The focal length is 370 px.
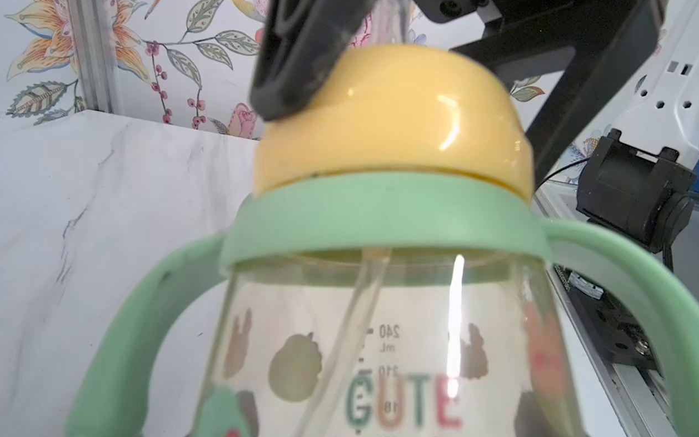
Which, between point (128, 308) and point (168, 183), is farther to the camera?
point (168, 183)

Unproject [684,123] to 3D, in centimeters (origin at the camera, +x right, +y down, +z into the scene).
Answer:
(27.7, -7.4, 27.4)

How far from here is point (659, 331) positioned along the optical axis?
64 mm

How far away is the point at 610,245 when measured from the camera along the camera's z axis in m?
0.065

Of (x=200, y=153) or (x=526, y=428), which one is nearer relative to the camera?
(x=526, y=428)

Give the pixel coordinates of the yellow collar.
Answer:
(384, 120)

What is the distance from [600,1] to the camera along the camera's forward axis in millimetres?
93

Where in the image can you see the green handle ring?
(378, 219)

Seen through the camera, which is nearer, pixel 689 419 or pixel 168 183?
pixel 689 419

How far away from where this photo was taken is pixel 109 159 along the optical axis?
20.20 inches

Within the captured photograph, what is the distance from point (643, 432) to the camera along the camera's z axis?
24.9 cm

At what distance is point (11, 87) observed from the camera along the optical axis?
23.34 inches

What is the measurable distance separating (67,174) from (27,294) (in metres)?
0.209

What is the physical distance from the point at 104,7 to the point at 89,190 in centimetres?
38.0

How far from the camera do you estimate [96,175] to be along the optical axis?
47.7 centimetres

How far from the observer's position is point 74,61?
0.669 meters

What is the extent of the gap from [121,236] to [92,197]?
0.288ft

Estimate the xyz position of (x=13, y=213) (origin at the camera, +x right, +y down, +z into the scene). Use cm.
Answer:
(-31.5, -0.6, 39.6)

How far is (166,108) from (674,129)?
74.2 cm
